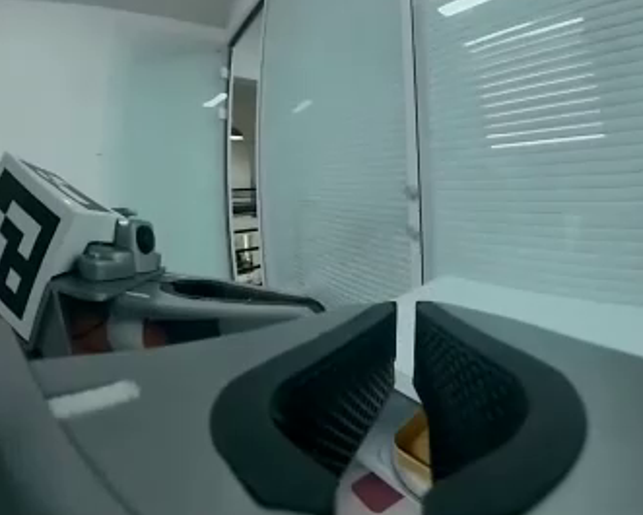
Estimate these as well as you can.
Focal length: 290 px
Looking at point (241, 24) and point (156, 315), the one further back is point (241, 24).
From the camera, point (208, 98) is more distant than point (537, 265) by 5.5ft.
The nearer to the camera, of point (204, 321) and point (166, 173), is point (204, 321).
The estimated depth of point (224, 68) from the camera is 6.8ft.
